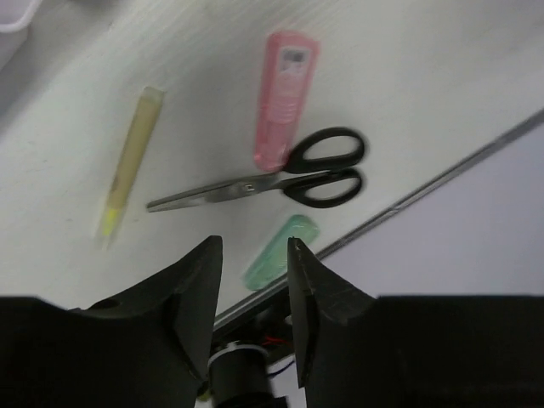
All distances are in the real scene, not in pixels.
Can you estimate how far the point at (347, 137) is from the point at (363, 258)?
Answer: A string stretched from the point at (363, 258) to the point at (347, 137) would measure 136 mm.
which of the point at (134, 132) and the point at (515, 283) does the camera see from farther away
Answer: Of the two, the point at (134, 132) and the point at (515, 283), the farther is the point at (515, 283).
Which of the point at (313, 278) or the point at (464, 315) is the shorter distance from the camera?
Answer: Between the point at (313, 278) and the point at (464, 315), the lens is nearest to the point at (464, 315).
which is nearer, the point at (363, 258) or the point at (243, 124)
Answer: Comparing how far the point at (363, 258) and the point at (243, 124) are from the camera, the nearer is the point at (243, 124).
